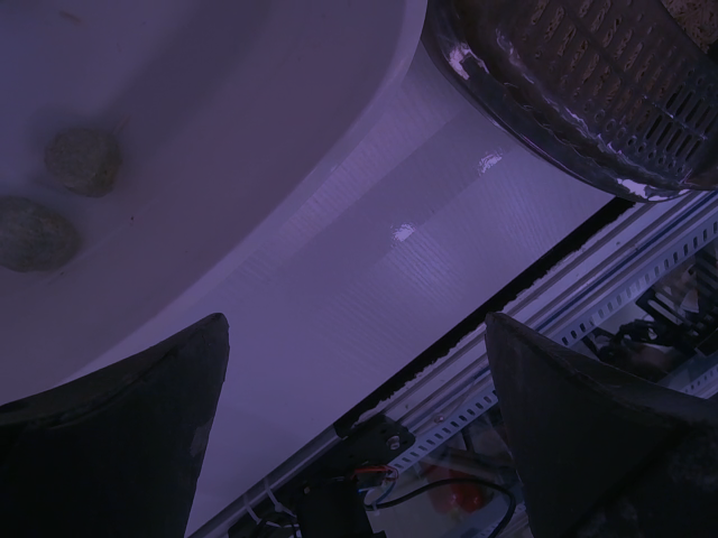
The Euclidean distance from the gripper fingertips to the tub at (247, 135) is 10 centimeters.
